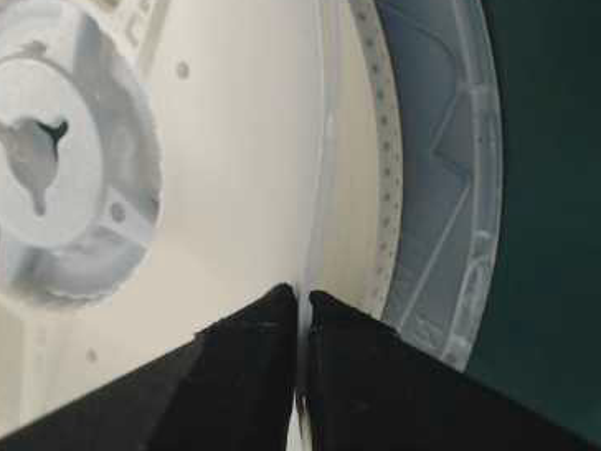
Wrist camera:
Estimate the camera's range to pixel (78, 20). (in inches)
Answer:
7.7 in
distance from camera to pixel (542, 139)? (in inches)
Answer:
6.2 in
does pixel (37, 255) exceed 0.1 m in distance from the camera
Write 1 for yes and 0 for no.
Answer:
1
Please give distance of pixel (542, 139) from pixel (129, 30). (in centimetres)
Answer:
7.4 cm
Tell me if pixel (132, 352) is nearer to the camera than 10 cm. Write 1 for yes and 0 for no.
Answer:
0
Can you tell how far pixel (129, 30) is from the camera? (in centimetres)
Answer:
18.7 cm
